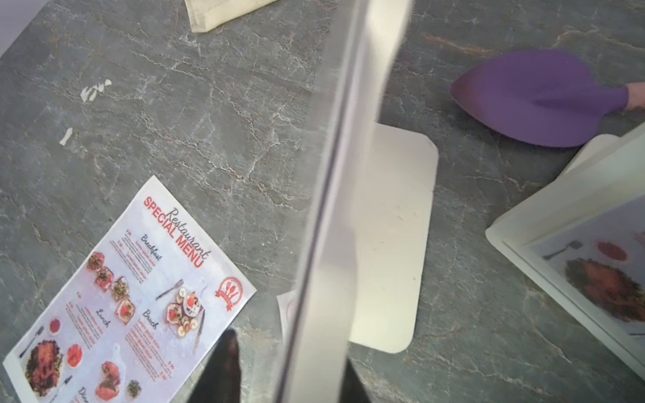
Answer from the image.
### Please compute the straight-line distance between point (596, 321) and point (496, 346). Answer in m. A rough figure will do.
0.06 m

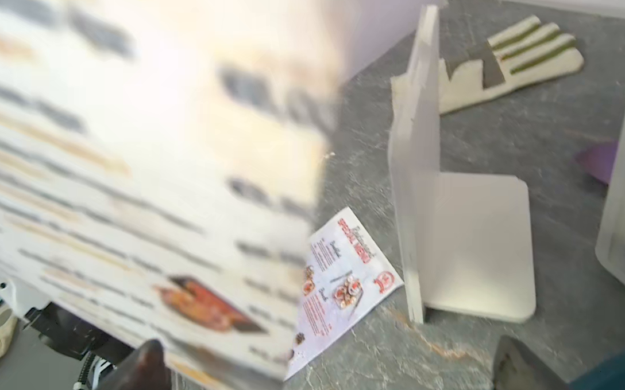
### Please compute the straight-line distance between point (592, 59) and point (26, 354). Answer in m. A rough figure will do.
0.93 m

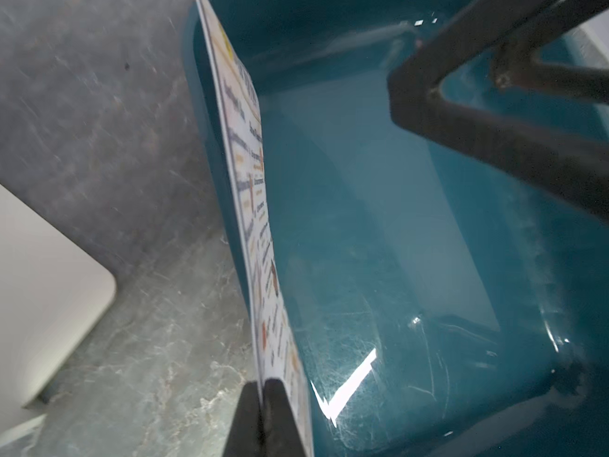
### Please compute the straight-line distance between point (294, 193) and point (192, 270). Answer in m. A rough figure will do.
0.10 m

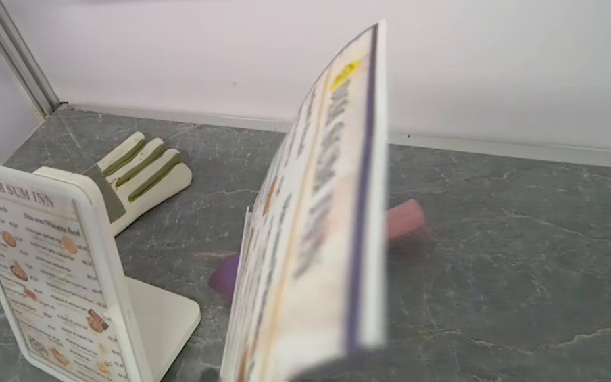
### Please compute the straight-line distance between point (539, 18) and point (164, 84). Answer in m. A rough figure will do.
0.45 m

